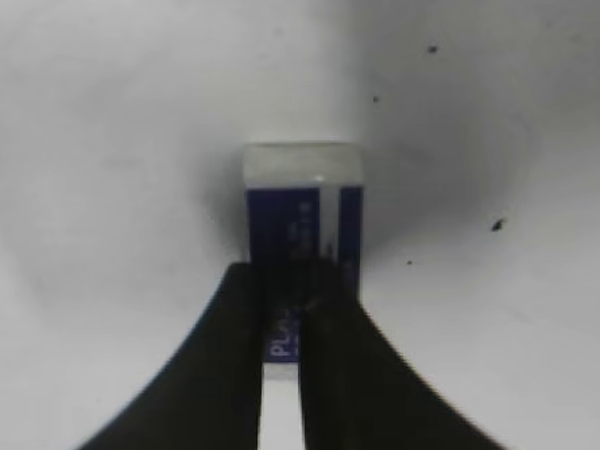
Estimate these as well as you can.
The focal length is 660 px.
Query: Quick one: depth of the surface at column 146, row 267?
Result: 125 millimetres.
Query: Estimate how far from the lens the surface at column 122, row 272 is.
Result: 125 millimetres.
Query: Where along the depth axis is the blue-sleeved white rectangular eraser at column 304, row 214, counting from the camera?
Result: 111 millimetres.
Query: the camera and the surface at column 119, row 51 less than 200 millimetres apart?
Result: Yes.
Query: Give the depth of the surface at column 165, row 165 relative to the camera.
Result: 110 millimetres.
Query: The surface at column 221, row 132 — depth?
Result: 107 millimetres.
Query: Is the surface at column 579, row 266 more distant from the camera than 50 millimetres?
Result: Yes.
